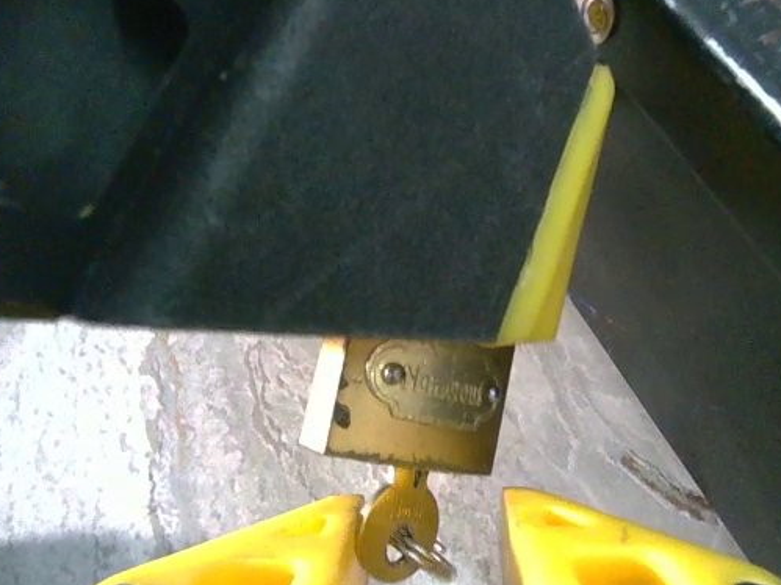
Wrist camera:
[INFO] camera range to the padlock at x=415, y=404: 83 mm
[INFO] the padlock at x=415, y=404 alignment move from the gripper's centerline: left by 3 mm and up by 23 mm
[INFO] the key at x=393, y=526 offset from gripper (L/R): left by 6 mm
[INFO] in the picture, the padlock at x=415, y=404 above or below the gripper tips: above
